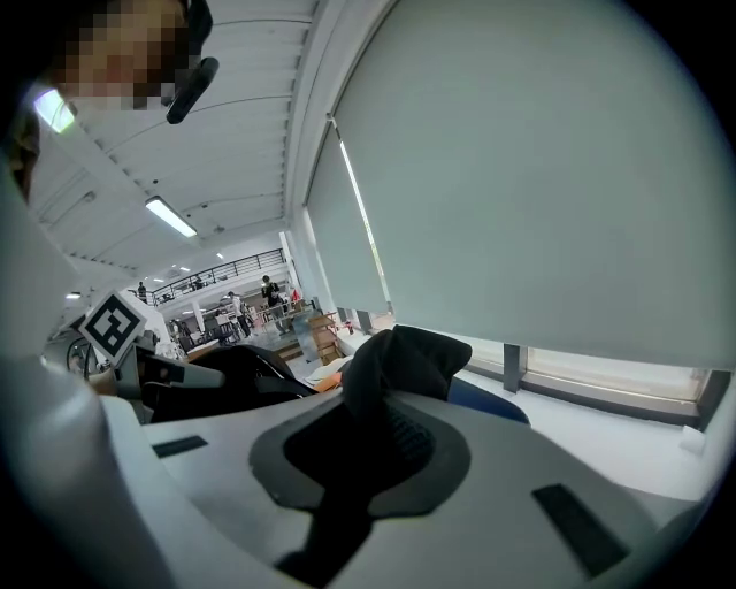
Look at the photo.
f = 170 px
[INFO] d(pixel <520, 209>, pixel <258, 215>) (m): 3.69
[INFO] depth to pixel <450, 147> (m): 0.51
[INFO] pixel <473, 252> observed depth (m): 0.61
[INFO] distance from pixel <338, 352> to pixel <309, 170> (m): 2.51
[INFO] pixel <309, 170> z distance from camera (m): 1.76
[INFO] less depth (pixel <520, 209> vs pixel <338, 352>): pixel <520, 209>
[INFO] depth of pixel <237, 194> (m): 1.97
